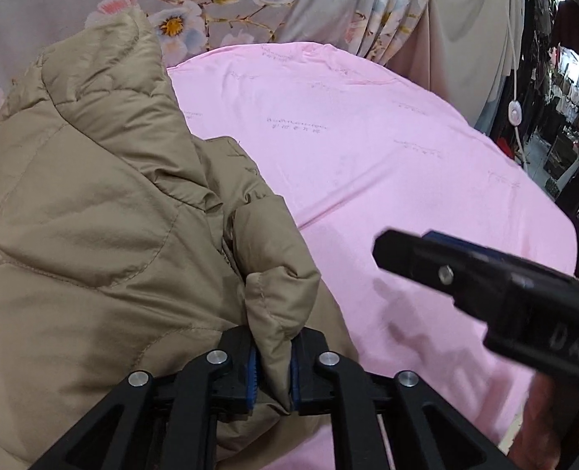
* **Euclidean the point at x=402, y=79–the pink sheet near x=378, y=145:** 23.0 inches
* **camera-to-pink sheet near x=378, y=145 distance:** 15.1 inches
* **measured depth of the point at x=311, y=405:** 2.4 inches
